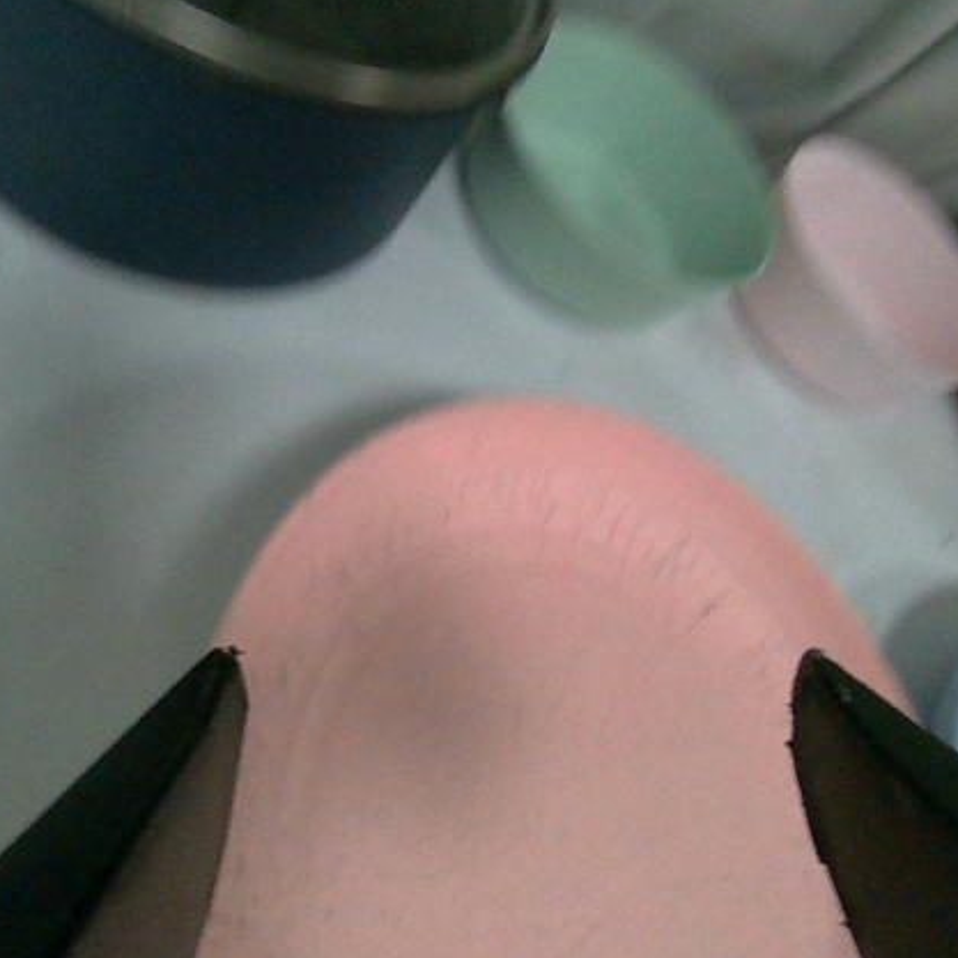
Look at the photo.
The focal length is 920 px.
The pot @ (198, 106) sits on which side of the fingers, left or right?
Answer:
left
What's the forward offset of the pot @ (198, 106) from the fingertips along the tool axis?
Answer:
approx. 12.6 centimeters
